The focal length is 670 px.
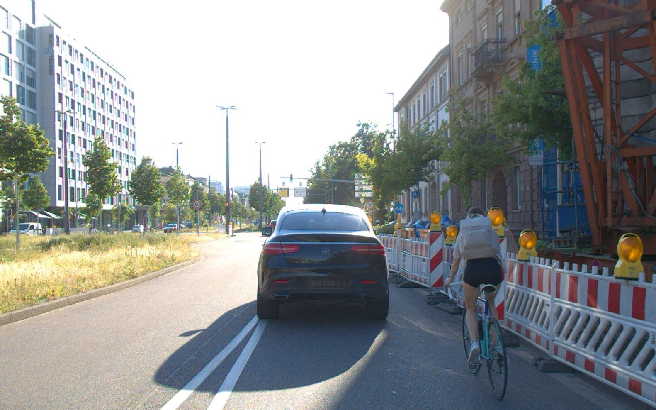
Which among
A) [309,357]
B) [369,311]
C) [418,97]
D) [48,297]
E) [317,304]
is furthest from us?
[418,97]

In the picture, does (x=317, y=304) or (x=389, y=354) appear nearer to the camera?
(x=389, y=354)

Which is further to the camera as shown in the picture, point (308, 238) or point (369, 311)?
point (369, 311)

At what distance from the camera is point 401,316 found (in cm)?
1070

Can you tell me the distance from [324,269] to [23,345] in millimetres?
3834

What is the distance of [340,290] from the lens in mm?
9204

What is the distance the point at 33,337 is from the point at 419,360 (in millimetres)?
5041

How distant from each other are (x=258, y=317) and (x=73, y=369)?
3.97 m

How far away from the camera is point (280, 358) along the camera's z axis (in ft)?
24.2

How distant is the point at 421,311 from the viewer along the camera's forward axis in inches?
444

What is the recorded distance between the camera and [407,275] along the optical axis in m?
16.3

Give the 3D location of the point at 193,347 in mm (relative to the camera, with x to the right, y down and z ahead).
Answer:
(-1591, 1608, 7969)

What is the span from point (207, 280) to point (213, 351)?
933 cm

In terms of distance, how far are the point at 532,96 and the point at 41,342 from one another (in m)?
11.5

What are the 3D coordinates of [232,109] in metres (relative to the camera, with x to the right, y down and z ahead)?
(-9.66, -9.12, 67.82)

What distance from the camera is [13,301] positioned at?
10.7 metres

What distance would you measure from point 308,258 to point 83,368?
3389 millimetres

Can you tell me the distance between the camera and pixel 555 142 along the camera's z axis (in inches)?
663

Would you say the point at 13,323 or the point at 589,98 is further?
the point at 13,323

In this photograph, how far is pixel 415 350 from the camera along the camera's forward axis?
7.89 metres

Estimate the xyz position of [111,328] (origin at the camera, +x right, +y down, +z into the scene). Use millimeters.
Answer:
(-3029, 1645, 9417)

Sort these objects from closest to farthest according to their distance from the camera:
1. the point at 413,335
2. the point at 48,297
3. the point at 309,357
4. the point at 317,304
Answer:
the point at 309,357, the point at 413,335, the point at 317,304, the point at 48,297

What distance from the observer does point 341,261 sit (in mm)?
9286
